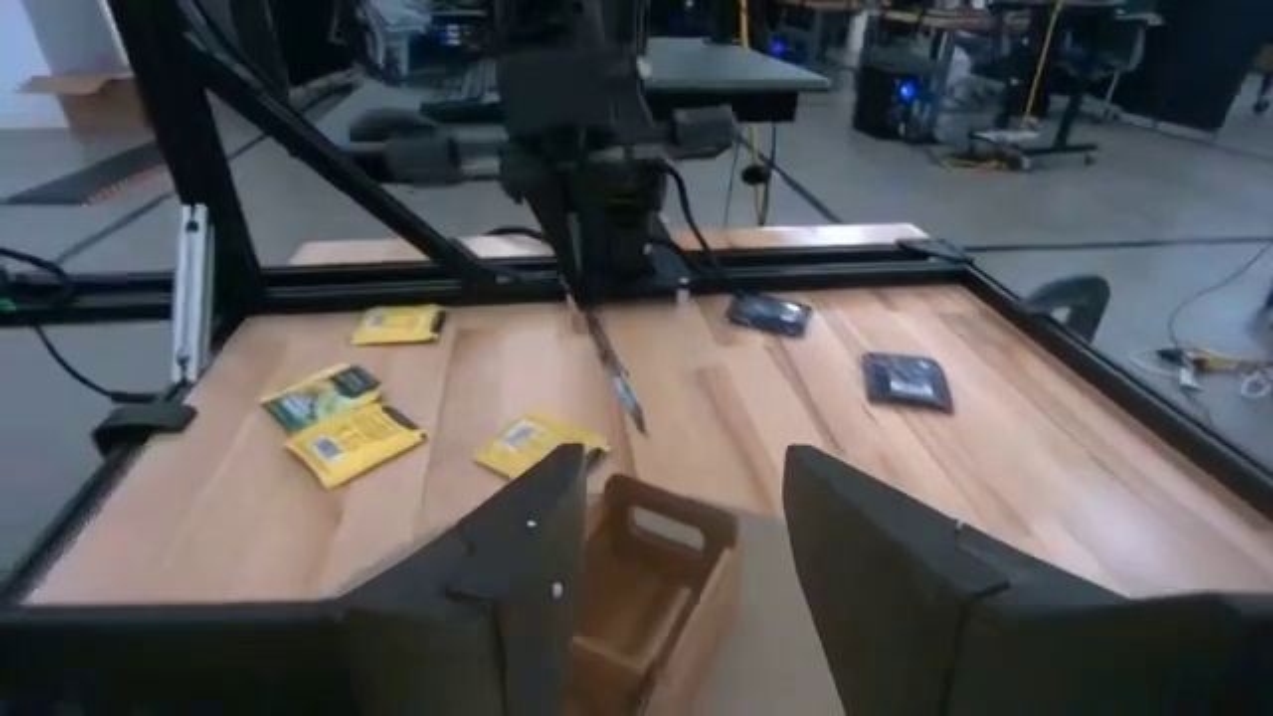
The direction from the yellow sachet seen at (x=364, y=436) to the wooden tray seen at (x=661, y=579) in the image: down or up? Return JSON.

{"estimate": "down"}

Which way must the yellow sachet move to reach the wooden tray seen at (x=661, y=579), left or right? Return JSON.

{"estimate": "right"}

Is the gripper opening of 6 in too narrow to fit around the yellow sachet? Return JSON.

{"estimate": false}

